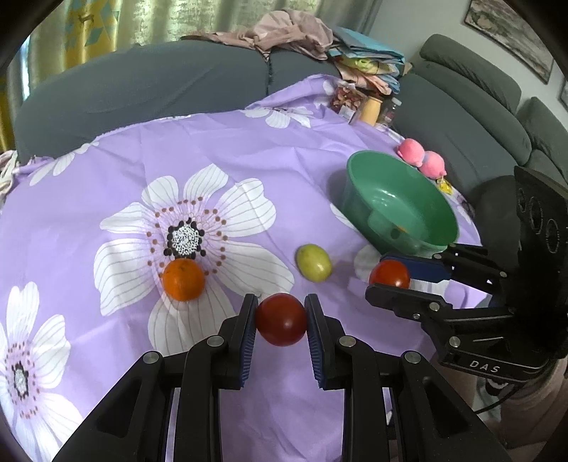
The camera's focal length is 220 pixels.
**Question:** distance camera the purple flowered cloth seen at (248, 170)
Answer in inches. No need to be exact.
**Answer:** roughly 12in

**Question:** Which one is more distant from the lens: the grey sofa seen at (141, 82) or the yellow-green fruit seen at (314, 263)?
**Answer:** the grey sofa

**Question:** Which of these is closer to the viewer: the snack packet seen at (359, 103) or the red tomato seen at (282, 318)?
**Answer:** the red tomato

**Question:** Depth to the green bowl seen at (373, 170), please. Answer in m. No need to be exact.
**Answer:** roughly 0.34m

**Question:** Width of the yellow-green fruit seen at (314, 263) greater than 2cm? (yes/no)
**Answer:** yes

